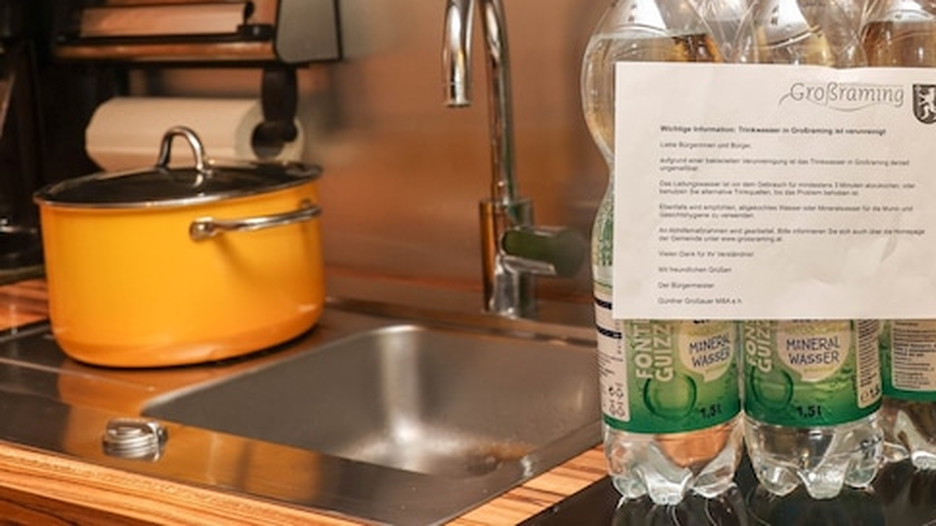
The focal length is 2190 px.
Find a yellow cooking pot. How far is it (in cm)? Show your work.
Location: (182, 260)
Opposite edges: (47, 275), (318, 240)
Apparent size = √((318 − 47)² + (275 − 240)²) = 273 px
Actual size ≈ 20.8 cm
Distance = focal length × actual size / apparent size = 2190 × 20.8 / 273 = 166.9 cm
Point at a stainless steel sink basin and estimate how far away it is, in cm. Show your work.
Location: (410, 399)
Opposite edges: (144, 410), (596, 395)
Apparent size = √((596 − 144)² + (410 − 395)²) = 452 px
Actual size ≈ 35.8 cm
Distance = focal length × actual size / apparent size = 2190 × 35.8 / 452 = 173.5 cm
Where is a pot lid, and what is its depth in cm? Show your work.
Location: (176, 180)
Opposite edges: (35, 194), (320, 169)
Apparent size = √((320 − 35)² + (194 − 169)²) = 286 px
Actual size ≈ 22.1 cm
Distance = focal length × actual size / apparent size = 2190 × 22.1 / 286 = 169.2 cm
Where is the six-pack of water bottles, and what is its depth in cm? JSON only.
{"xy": [791, 366], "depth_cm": 129.3}
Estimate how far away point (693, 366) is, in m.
1.288
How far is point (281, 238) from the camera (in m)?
1.694
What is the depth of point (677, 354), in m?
1.285
